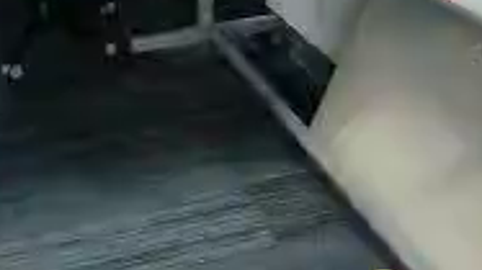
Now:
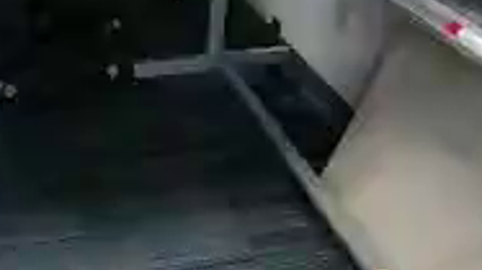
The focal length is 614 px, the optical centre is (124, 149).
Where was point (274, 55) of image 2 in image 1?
[262, 23]
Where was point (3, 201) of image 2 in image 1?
[18, 169]
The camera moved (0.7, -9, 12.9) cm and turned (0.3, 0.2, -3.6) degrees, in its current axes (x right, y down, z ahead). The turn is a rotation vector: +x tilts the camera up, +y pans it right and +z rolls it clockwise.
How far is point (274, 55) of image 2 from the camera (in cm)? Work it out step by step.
In image 1: (262, 23)
Lens distortion: small
Without the rotation = (262, 23) rotated by (-0.3, -0.2, 3.6) degrees = (267, 35)
Shift in y = 35 - 55 = -20 px
Pixels from centre = 35 - 149 = -114 px
Depth = (focal length · move down - pixels from centre · move ahead) / shift = (614 · (-9) - (-114) · 12.9) / (-20) = (-5526 - (-1470.6)) / (-20) = -4055.4 / (-20) = 202.8 cm
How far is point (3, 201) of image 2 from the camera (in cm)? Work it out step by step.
In image 1: (18, 169)
Lens distortion: small
Without the rotation = (18, 169) rotated by (-0.3, -0.2, 3.6) degrees = (15, 165)
Shift in y = 165 - 201 = -36 px
Pixels from centre = 165 - 149 = 16 px
Depth = (focal length · move down - pixels from centre · move ahead) / shift = (614 · (-9) - 16 · 12.9) / (-36) = (-5526 - 206.4) / (-36) = -5732.4 / (-36) = 159.2 cm
